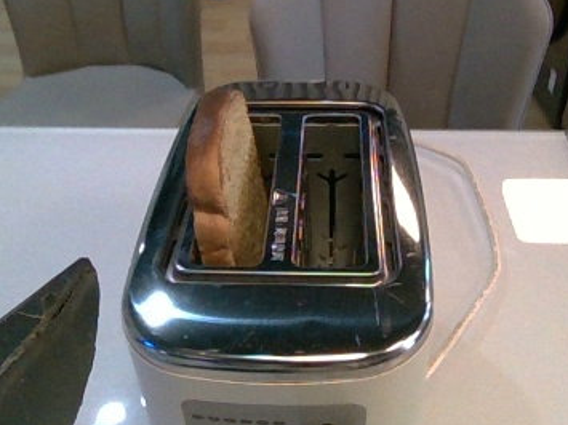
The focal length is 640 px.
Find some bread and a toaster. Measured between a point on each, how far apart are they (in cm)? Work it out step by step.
Bread: pixel (228, 195), depth: about 33.7 cm
Toaster: pixel (280, 368), depth: about 27.0 cm
Difference in the image plane: about 7.5 cm
Depth difference = 33.7 - 27.0 = 6.7 cm
Distance = sqrt(difference in the image plane^2 + depth difference^2) = sqrt(7.5^2 + 6.7^2) = 10.1 cm
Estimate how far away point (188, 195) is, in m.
0.33
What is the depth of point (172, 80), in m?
1.47
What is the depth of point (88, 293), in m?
0.10
